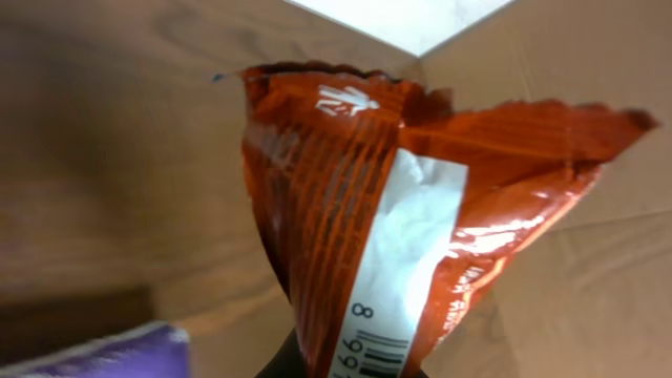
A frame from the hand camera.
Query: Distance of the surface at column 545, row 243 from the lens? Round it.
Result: 0.62 meters.
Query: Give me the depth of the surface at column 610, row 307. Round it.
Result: 0.57 meters.
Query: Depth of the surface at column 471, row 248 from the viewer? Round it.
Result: 0.06 meters.
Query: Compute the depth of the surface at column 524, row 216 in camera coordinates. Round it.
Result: 0.06 meters.
